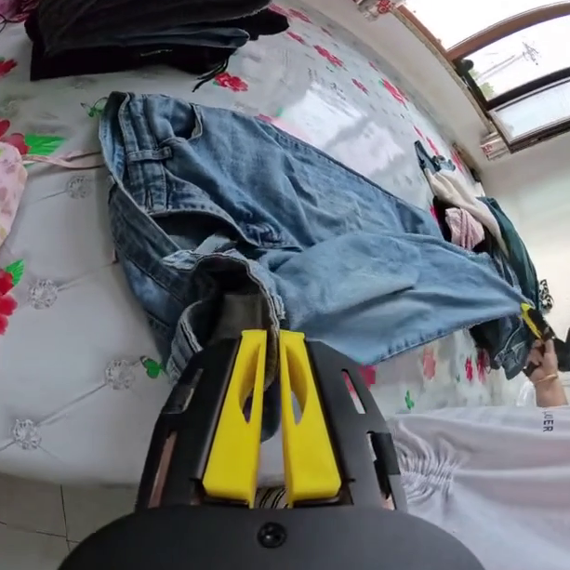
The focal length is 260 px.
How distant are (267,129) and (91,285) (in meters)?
0.438

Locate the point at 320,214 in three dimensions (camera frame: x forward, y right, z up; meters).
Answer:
(0.510, 0.069, 0.140)

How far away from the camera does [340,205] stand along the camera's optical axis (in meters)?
0.563

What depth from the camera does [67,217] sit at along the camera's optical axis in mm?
280

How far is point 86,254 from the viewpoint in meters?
0.284

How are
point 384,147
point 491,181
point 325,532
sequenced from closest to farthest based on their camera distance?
point 325,532 → point 384,147 → point 491,181

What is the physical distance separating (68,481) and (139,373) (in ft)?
0.550

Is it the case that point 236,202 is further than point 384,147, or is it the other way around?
point 384,147

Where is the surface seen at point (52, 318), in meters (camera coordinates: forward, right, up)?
(0.237, -0.278, -0.027)

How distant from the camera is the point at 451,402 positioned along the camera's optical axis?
691mm

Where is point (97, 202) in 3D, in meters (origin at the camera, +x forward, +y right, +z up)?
(0.309, -0.261, 0.128)

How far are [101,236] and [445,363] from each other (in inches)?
36.03

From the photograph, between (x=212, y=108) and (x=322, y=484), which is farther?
(x=212, y=108)

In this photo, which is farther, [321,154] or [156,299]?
[321,154]

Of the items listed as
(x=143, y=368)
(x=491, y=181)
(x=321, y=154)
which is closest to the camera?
(x=143, y=368)

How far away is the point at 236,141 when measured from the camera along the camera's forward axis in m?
0.437

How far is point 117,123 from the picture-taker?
321mm

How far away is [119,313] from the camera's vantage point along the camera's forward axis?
0.943 feet

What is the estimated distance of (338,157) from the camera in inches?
26.90

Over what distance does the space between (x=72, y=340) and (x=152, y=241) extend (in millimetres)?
155

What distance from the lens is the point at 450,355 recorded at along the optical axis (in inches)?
29.55

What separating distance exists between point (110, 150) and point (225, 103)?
0.317m

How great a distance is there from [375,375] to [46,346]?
56.5cm
